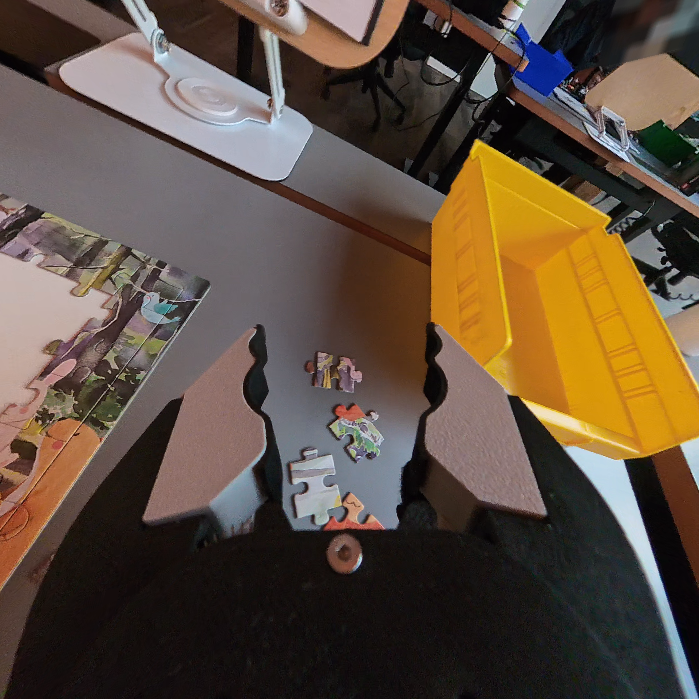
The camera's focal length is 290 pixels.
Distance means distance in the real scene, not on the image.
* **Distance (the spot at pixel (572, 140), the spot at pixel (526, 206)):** 1.410 meters.
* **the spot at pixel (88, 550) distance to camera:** 0.054 meters.
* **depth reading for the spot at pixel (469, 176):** 0.321 meters.
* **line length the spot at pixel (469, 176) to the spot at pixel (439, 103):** 3.346 meters.
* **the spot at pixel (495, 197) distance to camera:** 0.372 meters.
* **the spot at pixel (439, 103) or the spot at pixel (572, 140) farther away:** The spot at pixel (439, 103).
